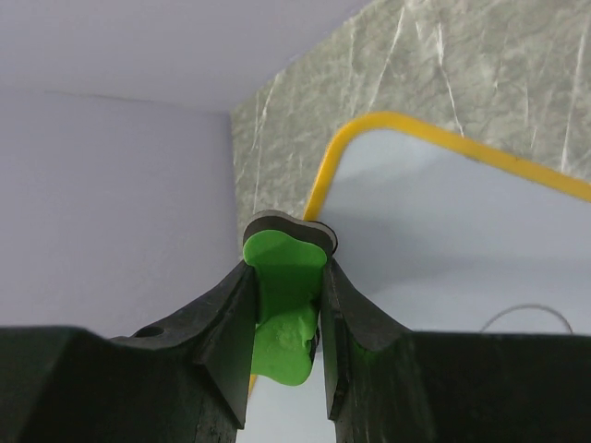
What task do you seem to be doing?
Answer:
Probably wiping a mark off a white board
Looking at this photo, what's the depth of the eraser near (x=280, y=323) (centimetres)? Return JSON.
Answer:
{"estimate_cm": 14.2}
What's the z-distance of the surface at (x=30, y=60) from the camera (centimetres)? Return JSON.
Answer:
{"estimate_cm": 43.7}
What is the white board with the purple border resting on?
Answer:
Its border is yellow, not purple; it's on a grey marbled surface.
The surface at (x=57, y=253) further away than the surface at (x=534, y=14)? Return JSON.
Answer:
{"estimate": true}
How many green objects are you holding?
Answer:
One
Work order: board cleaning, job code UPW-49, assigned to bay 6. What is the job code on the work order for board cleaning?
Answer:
The job code for board cleaning is UPW-49.
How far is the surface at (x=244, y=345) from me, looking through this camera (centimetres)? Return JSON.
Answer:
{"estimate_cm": 10.3}
